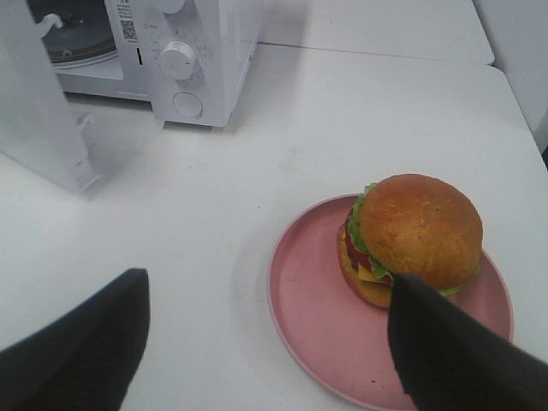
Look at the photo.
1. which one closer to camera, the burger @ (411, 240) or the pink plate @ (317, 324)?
the burger
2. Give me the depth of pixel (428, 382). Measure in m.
0.099 meters
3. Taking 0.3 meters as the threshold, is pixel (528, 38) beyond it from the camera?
yes
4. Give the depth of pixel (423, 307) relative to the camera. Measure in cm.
10.2 centimeters
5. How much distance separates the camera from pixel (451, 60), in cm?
68.1 centimeters
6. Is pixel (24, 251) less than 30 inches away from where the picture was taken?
yes
